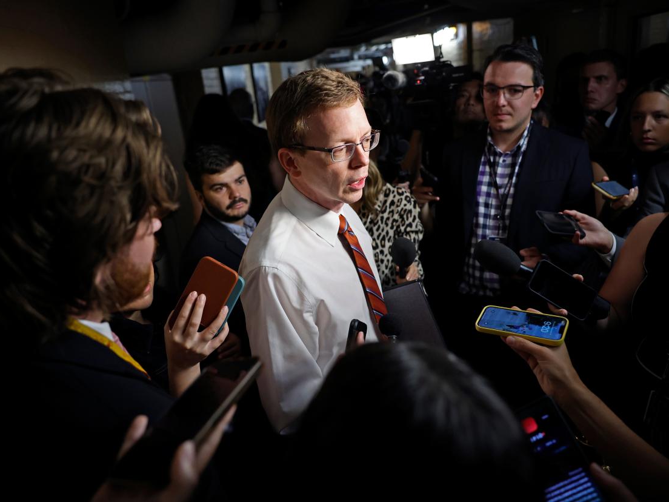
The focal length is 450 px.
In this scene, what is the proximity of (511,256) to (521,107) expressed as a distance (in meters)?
1.07

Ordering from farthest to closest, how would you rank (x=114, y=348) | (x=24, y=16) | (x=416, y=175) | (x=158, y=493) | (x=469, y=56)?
1. (x=469, y=56)
2. (x=416, y=175)
3. (x=24, y=16)
4. (x=114, y=348)
5. (x=158, y=493)

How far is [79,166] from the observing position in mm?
726

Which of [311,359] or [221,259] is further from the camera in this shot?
[221,259]

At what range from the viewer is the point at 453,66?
313 centimetres

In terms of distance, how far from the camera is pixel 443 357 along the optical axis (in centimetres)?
57

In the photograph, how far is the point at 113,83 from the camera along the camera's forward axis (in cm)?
295

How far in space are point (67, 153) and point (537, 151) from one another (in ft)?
7.18

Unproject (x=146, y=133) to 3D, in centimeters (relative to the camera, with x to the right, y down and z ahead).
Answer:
(-35, -22, 85)

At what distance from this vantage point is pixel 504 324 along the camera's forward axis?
1.33 meters

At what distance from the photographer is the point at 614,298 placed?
1.58 meters

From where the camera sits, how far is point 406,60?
123 inches

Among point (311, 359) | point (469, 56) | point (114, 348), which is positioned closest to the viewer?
point (114, 348)

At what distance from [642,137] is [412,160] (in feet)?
4.82

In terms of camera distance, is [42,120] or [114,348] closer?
[42,120]

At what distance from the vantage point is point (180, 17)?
10.9 feet

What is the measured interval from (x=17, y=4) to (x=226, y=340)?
1.90 metres

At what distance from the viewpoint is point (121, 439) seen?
777 millimetres

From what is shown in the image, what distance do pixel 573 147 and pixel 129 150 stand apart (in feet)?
7.24

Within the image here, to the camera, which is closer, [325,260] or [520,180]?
[325,260]

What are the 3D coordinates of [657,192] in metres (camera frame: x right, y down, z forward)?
(1.64, -0.30, 2.25)

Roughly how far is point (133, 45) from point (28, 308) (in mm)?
3232

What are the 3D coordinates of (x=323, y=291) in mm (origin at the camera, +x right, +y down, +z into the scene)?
(-33, 127, 1413)
